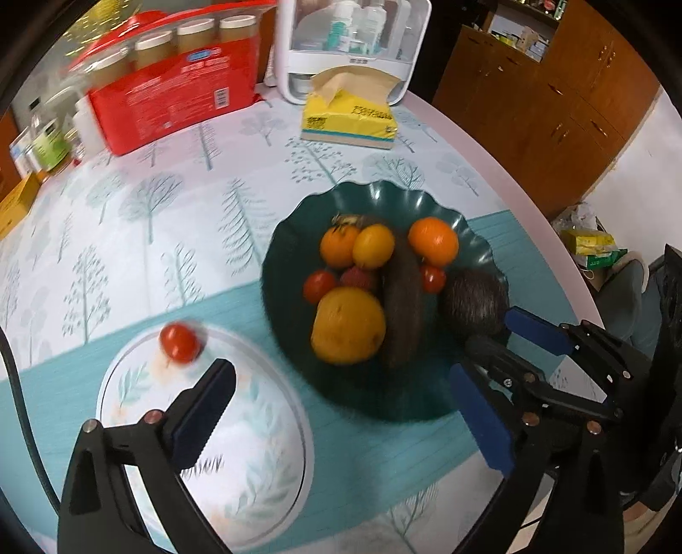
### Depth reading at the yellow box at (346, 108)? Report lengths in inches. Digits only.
11.6

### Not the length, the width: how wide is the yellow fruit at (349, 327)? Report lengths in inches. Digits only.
1.9

